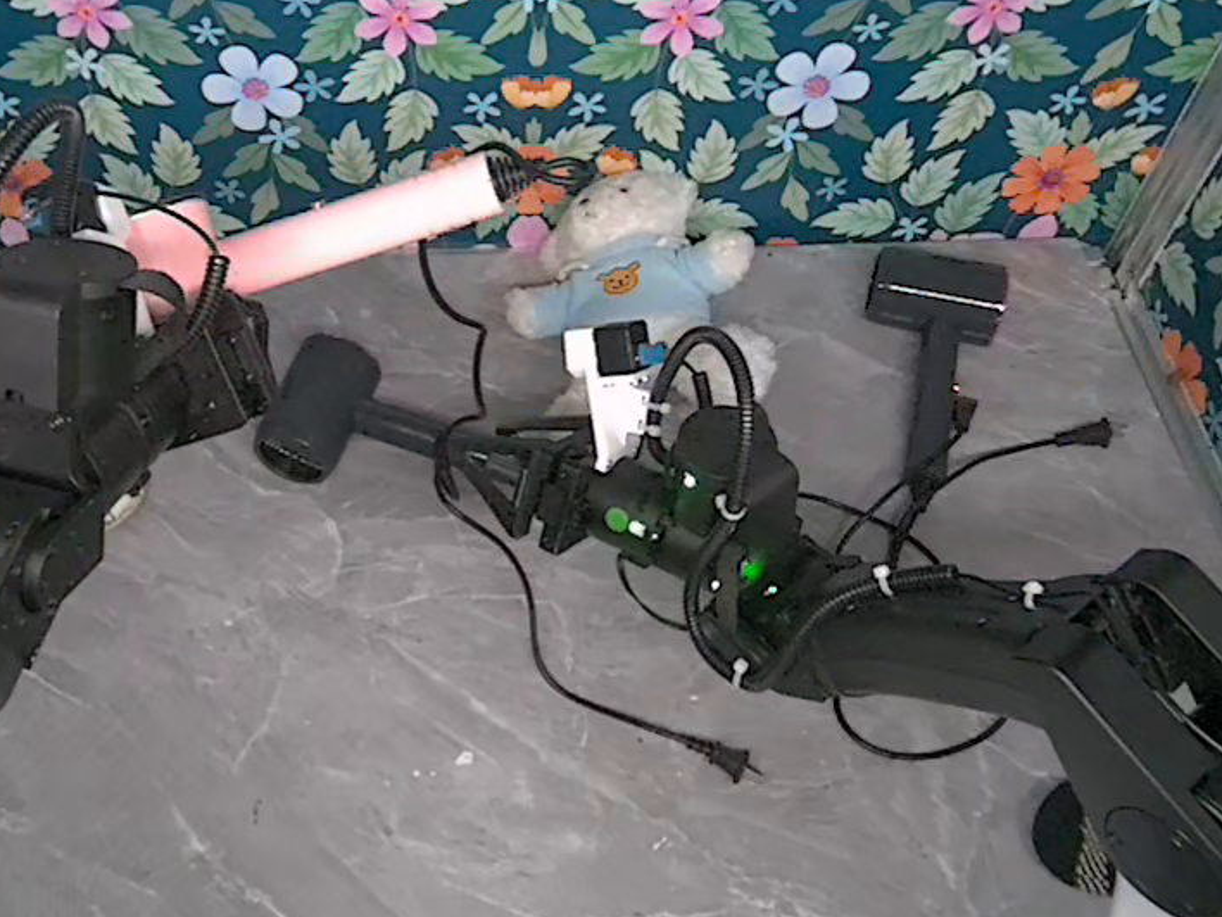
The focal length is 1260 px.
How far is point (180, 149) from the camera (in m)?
1.17
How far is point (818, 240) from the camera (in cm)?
124.9
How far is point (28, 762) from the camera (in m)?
0.91
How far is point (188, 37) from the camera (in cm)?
108.0
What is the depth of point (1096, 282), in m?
1.23
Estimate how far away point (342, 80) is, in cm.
111.2
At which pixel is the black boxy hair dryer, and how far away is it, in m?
(953, 297), 1.122 m
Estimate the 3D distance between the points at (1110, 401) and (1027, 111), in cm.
27.1
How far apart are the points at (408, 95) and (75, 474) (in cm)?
66.6
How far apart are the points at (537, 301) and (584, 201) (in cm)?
10.1
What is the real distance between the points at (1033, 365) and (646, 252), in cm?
36.9
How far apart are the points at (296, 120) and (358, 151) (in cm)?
6.4
